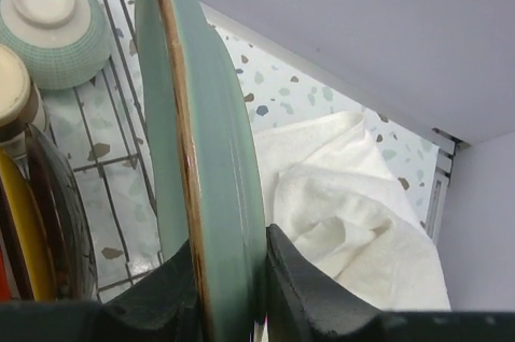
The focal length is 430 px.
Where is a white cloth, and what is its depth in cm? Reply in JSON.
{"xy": [333, 195], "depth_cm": 42.2}
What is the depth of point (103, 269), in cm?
39.4
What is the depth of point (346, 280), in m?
0.43
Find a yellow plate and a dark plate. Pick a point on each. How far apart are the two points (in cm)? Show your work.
Yellow plate: pixel (16, 209), depth ≈ 24.6 cm
Dark plate: pixel (53, 180), depth ≈ 25.1 cm
Offset in the image plane ≈ 2.6 cm
Depth offset = 25.1 − 24.6 = 0.5 cm
Straight-line distance = √(offset in the image plane² + depth offset²) = √(2.6² + 0.5²) = 2.6 cm
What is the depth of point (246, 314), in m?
0.10
